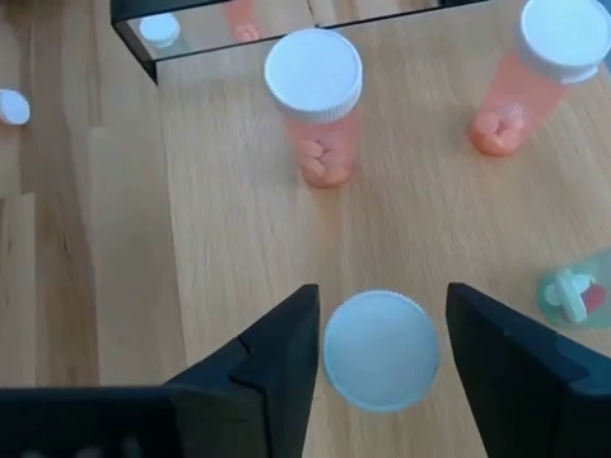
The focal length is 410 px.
between the white-capped bottle at [379, 353] and point [354, 52] which is further from camera
Answer: Point [354, 52]
how far the white-capped bottle at [379, 353] from the shelf at [470, 242]
No need to be exact.
Answer: ~85 mm
distance point [329, 74] and point [214, 218]
No need to be exact.
Answer: ~81 mm
Point [136, 214] is it farther from camera than the shelf at [470, 242]? Write 1 for yes and 0 for no.
Answer: 1
Tell me the distance from the camera to point [502, 113]. No need to be exact.
Answer: ~145 mm
At what distance from the camera does point [255, 241] appear? No need to be exact.
Answer: ~164 mm
Of point [214, 218] and point [68, 78], which sits deeper in the scene?
Answer: Point [68, 78]
How far is point [329, 74] from me, looking through this camera? No need to be exact.
Answer: ~111 mm
